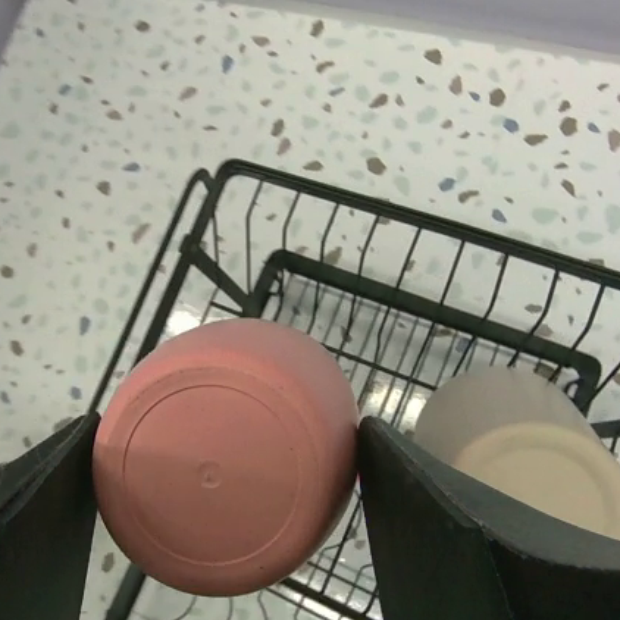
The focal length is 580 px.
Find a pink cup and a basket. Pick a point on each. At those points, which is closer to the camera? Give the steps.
Pink cup: pixel (226, 440), depth ≈ 11.9 cm
Basket: pixel (416, 297), depth ≈ 47.6 cm
Compare the depths: 11.9 < 47.6
Closer: pink cup
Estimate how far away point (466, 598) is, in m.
0.077
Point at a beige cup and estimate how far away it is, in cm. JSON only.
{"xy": [497, 422], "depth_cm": 20.1}
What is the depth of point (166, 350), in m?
0.126
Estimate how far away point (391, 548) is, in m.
0.114
